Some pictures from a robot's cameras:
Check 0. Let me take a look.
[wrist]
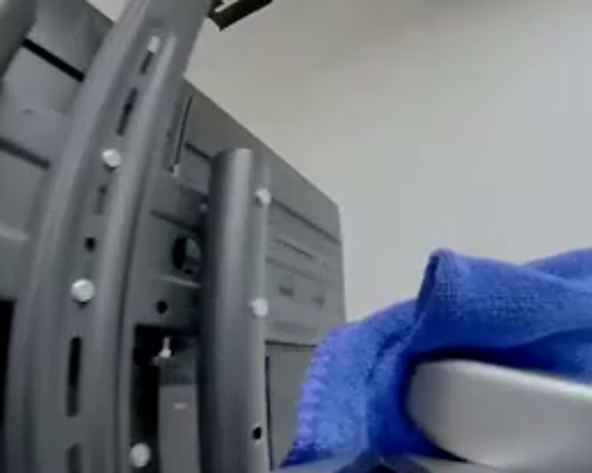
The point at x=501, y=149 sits 75cm from the camera.
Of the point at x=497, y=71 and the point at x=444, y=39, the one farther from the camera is the point at x=444, y=39.
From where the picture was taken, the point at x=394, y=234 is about 84cm away.
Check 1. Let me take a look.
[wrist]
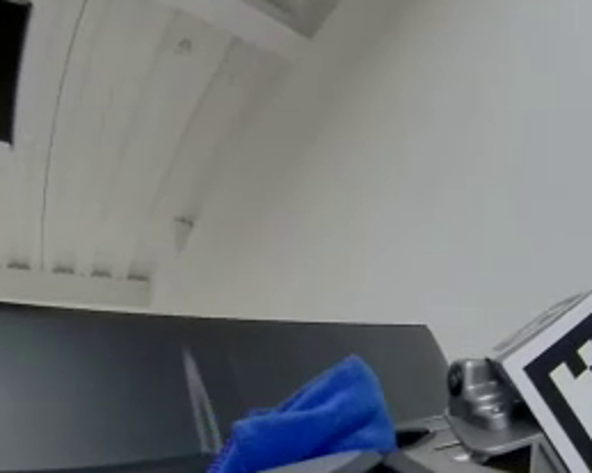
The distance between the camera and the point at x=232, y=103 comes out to 132cm.
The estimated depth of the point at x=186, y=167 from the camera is 151cm.
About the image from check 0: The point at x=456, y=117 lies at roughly 85cm from the camera.
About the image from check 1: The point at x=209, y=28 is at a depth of 109cm.
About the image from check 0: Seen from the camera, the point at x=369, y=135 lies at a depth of 99cm.
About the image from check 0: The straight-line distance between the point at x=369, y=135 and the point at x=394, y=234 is 33cm.
